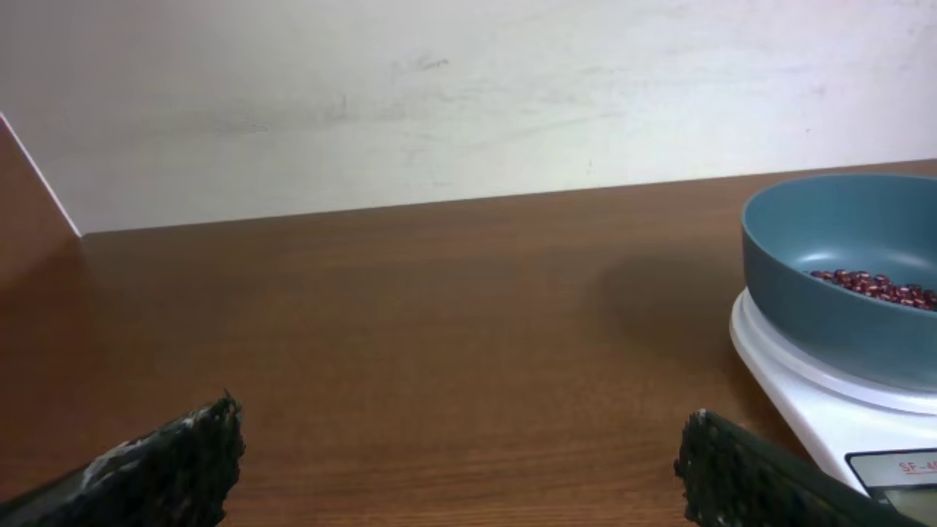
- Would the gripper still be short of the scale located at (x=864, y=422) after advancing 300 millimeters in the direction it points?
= No.
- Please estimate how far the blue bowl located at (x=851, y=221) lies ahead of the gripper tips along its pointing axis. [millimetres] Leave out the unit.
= 246
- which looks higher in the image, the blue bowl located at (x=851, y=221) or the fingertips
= The blue bowl located at (x=851, y=221).
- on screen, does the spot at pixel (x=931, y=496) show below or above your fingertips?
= Below.
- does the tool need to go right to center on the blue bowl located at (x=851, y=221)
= Yes.
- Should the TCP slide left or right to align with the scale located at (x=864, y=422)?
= right
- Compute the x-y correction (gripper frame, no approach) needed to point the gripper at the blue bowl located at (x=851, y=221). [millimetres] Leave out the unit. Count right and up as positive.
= 273, -49
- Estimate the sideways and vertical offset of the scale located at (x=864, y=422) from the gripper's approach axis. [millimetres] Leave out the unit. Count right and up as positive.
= 213, -115
